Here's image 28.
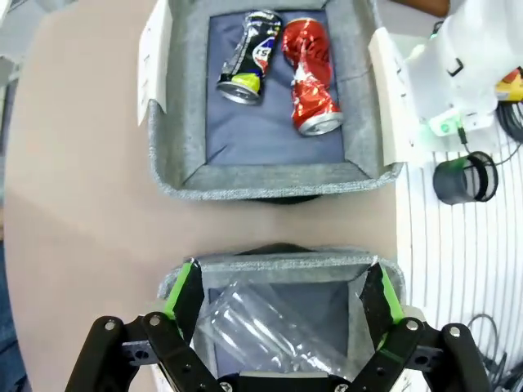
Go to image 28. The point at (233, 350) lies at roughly 32.7 centimeters from the camera.
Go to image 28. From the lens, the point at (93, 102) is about 33.1 centimeters away.
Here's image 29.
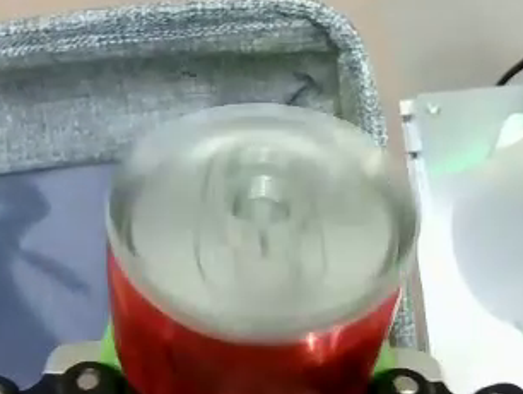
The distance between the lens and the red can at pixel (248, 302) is 9.6 centimeters.
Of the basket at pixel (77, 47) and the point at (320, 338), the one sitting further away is the basket at pixel (77, 47).
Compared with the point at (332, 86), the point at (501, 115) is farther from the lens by 20.0 centimeters.
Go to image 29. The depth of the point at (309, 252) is 10.3 centimeters.
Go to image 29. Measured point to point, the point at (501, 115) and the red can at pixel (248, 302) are 40.7 centimeters apart.
